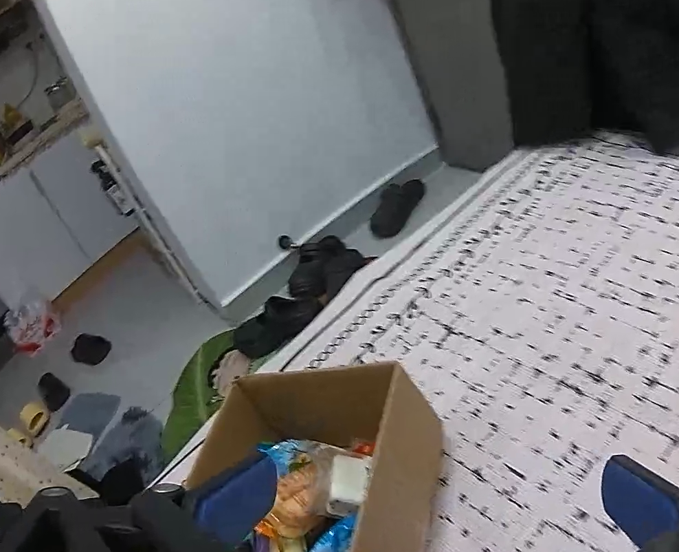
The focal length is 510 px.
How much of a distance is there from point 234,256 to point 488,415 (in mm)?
1196

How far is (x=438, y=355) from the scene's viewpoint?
1.495ft

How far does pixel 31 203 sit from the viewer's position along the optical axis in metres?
2.13

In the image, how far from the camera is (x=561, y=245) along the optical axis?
48.4 centimetres

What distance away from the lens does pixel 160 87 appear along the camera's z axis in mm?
1223

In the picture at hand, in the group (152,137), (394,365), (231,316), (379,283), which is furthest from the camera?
(231,316)

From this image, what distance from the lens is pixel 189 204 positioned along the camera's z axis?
4.487 ft

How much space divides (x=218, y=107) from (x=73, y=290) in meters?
1.49

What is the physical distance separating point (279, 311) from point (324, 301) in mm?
127

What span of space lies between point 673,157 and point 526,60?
0.733ft

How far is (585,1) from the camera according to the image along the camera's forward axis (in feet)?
1.60

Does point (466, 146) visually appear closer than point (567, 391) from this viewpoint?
No

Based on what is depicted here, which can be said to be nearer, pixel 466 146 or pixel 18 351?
pixel 466 146

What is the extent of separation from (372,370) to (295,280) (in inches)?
42.97

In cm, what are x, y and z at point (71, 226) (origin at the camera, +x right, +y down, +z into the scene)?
(-132.9, -27.1, 227.4)

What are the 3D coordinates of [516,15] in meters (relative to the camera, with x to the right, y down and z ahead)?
(0.210, -0.343, 0.576)

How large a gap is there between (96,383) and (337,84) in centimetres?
127.0

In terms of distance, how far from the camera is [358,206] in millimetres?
1647

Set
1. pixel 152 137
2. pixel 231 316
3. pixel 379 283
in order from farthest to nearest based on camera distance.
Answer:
1. pixel 231 316
2. pixel 152 137
3. pixel 379 283

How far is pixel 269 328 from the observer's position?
1.31m

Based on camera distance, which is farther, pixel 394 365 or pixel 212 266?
pixel 212 266

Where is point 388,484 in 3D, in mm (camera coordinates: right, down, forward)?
(26, 121, 282)

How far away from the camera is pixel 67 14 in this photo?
1026mm
